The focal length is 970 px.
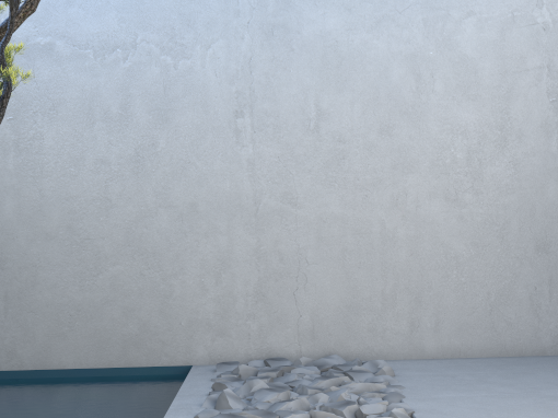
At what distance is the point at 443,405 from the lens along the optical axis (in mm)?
4247

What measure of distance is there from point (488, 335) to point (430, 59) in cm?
166

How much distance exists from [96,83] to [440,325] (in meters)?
2.48

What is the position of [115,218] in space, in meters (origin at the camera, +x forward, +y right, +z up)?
(5.71, -0.97, -0.06)

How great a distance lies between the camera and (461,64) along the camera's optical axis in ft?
18.9

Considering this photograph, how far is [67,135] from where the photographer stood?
572 centimetres

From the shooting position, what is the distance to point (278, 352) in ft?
18.7

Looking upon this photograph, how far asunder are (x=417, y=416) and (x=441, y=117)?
2249 millimetres

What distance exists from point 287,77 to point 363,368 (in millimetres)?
1771

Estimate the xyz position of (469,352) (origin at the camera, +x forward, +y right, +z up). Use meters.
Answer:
(5.71, 1.12, -0.84)

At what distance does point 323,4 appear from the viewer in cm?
575

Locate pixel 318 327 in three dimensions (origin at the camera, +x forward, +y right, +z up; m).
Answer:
(5.71, 0.23, -0.70)

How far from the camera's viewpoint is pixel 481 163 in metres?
5.74

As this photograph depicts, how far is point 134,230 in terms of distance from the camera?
5711 millimetres

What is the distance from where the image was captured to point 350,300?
5713mm

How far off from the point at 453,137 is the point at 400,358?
52.6 inches

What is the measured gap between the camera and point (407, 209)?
5.73 m

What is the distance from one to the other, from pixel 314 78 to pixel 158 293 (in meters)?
1.58
